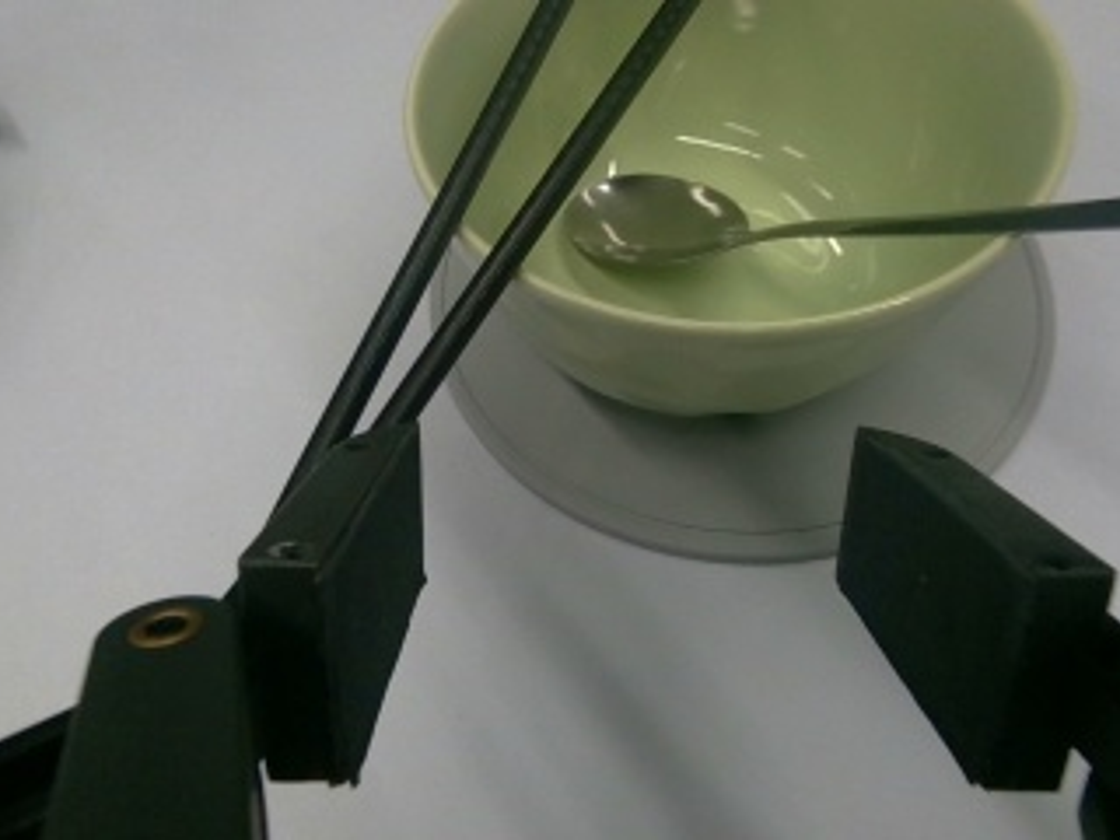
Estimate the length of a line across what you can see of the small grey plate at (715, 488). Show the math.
Real size ≈ 13.4 cm
Edge pixels: (493, 455), (1045, 382)
Size in the image = sqrt((1045 - 493)^2 + (455 - 382)^2) = 557 px
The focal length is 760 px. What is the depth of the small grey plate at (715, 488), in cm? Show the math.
Depth = focal length * real size / size in the image = 760 * 13.4 / 557 = 18.3 cm
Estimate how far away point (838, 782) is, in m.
0.146
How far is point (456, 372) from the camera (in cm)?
19.4
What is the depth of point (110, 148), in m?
0.251
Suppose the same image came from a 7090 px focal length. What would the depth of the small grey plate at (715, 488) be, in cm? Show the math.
Depth = focal length * real size / size in the image = 7090 * 13.4 / 557 = 170.6 cm
